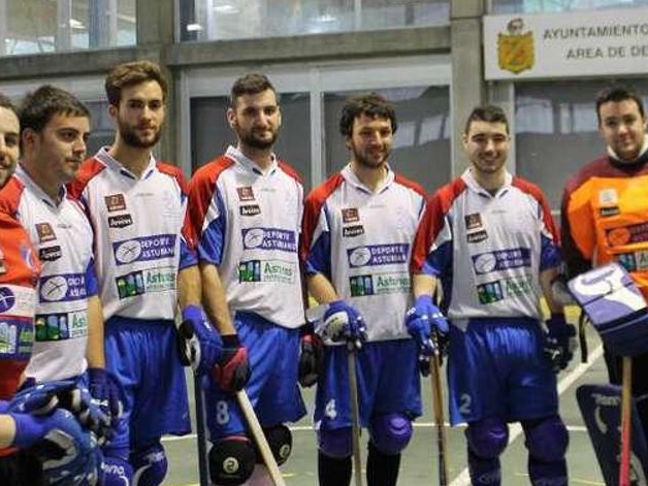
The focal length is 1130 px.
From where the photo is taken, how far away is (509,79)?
12206 millimetres

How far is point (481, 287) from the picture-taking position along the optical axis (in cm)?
414

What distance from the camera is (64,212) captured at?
3373mm

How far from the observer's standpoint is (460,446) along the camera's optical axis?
236 inches

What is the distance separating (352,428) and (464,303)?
62 centimetres

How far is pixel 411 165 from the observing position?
12946mm

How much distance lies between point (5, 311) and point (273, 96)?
1670mm

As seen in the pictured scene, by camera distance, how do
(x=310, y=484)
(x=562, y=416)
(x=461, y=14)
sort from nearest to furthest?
1. (x=310, y=484)
2. (x=562, y=416)
3. (x=461, y=14)

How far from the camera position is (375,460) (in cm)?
430

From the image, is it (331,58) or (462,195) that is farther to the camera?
(331,58)

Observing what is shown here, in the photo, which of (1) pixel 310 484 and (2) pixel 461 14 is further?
(2) pixel 461 14

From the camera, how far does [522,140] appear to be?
12.4m

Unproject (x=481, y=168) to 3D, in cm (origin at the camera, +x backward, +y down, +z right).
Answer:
(-419, -28, 59)

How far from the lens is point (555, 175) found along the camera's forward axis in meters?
12.3

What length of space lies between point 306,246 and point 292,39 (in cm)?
917

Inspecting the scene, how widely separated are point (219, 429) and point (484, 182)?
1.33 m

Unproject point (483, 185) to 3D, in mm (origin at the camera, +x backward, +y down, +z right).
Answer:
(-4224, -219, 603)

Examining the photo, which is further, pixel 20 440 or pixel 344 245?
pixel 344 245

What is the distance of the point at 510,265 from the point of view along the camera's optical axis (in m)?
4.14

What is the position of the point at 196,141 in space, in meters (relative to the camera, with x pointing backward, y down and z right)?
(-14.01, -1.24, -1.55)

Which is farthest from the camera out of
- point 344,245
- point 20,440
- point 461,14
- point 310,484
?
point 461,14

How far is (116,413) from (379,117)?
62.7 inches

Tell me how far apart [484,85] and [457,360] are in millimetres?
8501
